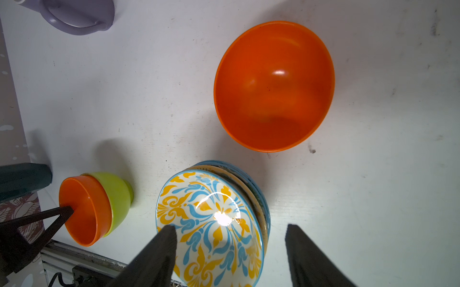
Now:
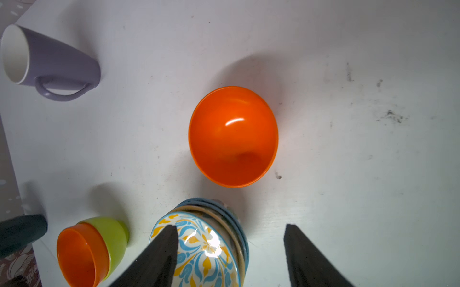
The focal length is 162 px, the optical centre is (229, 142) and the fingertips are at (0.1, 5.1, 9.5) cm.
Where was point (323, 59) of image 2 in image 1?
[401, 3]
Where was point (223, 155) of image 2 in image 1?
[254, 113]
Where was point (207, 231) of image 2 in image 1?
[223, 199]
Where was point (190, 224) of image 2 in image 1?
[203, 190]
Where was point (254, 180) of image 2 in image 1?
[288, 147]
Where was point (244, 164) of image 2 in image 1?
[279, 126]
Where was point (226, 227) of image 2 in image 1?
[249, 195]
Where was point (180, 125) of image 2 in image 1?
[200, 79]
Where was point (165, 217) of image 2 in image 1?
[178, 175]
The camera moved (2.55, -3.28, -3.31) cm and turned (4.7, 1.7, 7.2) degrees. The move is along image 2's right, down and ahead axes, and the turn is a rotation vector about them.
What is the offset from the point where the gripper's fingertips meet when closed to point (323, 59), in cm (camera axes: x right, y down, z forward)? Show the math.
In image 1: (401, 3)
Lens distortion: small
Corrected for the turn = (401, 3) rotated by (-4.7, -1.7, -7.2) degrees = (364, 10)
Parallax in y = 10 - 59 = -49 px
Pixels from centre = 10 - 142 = -132 px
Depth = (focal length * move down - pixels from centre * move ahead) / parallax = (162 * (-3.28) - (-132) * (-3.31)) / (-49) = (-531.36 - 436.92) / (-49) = -968.28 / (-49) = 19.8 cm
Right of the camera ≈ 11.4 cm
Down from the camera ≈ -9.5 cm
Offset = (right, down, depth) - fingertips = (11.4, -9.5, 19.8) - (0.1, 5.1, 9.5) = (11.3, -14.6, 10.3) cm
Between the fingers? no
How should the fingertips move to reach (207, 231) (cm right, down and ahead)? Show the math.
In image 1: (223, 199)
Lens distortion: small
Corrected for the turn = (223, 199) rotated by (-4.7, -1.7, -7.2) degrees = (226, 215)
Parallax in x = 226 - 207 = 19 px
Pixels from centre = 226 - 229 = -3 px
Depth = (focal length * move right - pixels from centre * move ahead) / parallax = (162 * 2.55 - (-3) * (-3.31)) / 19 = (413.1 - 9.93) / 19 = 403.17 / 19 = 21.2 cm
Right of the camera ≈ -2.9 cm
Down from the camera ≈ 11.0 cm
Offset = (right, down, depth) - fingertips = (-2.9, 11.0, 21.2) - (0.1, 5.1, 9.5) = (-3.0, 5.9, 11.7) cm
Between the fingers? no
